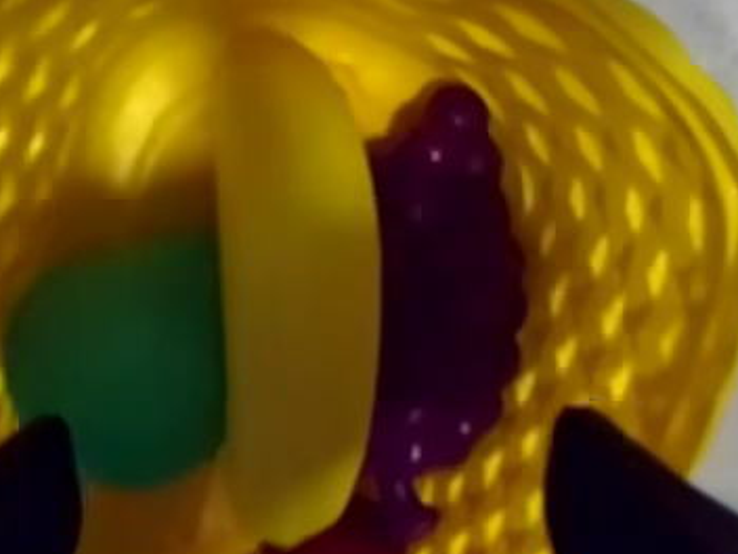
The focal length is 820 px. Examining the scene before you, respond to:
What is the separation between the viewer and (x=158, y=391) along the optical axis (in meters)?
0.18

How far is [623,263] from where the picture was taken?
0.21 m

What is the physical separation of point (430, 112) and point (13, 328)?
4.85 inches

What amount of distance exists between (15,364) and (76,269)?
0.03 meters

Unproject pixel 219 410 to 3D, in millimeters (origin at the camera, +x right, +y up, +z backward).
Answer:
(-36, -32, -192)

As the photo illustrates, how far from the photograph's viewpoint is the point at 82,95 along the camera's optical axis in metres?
0.18

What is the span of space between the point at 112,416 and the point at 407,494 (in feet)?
0.30

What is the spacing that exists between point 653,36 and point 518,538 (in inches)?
5.71

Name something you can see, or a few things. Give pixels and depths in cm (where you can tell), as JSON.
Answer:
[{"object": "banana", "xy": [298, 305]}, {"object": "yellow basket", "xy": [625, 137], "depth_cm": 19.6}, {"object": "green pear", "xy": [122, 357], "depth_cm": 18.2}]

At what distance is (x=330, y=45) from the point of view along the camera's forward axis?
0.719ft

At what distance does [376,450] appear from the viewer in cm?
22.0

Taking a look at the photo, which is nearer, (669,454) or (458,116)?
(669,454)

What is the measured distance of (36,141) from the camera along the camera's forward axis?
17.2 centimetres

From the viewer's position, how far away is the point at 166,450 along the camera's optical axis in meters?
0.19

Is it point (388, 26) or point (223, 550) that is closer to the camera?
point (388, 26)

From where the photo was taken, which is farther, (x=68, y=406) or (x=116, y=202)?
(x=116, y=202)

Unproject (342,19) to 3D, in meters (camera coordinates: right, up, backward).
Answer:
(-0.007, 0.069, -0.211)

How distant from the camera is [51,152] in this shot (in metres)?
0.18
